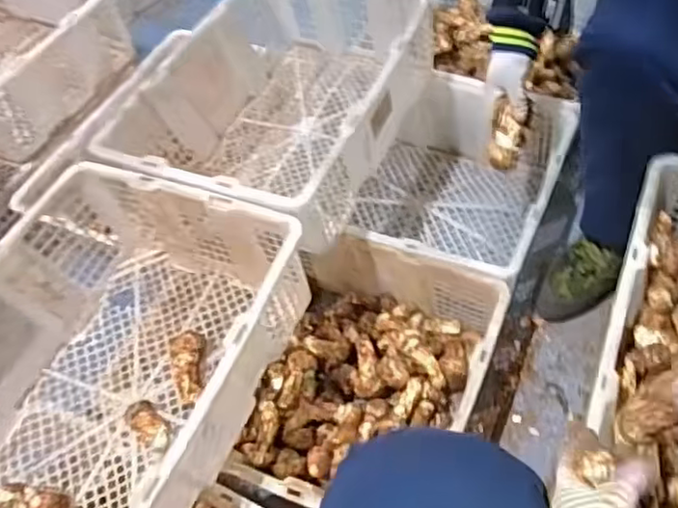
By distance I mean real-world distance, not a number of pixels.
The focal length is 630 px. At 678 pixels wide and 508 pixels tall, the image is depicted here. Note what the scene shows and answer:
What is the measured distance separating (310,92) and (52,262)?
0.50 meters

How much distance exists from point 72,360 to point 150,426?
0.622 feet

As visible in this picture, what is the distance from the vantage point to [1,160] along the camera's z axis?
1.25 m

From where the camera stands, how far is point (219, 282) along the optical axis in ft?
3.22

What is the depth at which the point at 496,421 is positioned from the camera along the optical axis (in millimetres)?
936

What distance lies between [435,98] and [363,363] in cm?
51.9

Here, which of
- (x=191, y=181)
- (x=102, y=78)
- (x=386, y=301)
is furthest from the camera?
(x=102, y=78)

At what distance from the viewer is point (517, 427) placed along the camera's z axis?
3.049 feet

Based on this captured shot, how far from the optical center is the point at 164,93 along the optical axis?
1040 mm

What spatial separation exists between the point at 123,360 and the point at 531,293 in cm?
61.8

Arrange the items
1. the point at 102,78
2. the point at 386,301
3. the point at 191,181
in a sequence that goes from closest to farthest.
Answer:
the point at 191,181 → the point at 386,301 → the point at 102,78

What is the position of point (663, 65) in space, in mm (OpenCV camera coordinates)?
(354, -206, 616)

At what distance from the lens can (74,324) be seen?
988 millimetres

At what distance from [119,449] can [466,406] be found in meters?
0.44

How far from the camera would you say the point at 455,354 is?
0.97m

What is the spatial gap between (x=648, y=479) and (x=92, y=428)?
0.71 meters

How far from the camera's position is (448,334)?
3.291ft

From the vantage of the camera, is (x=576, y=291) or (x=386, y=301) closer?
(x=576, y=291)

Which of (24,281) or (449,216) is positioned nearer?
(24,281)

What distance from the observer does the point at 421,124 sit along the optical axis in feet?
4.04

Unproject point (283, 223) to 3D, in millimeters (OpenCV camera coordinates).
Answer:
(-60, -40, 785)

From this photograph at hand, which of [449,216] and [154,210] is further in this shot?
[449,216]

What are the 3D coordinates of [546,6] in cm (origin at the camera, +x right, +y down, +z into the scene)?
(30.2, -36.1, 84.3)
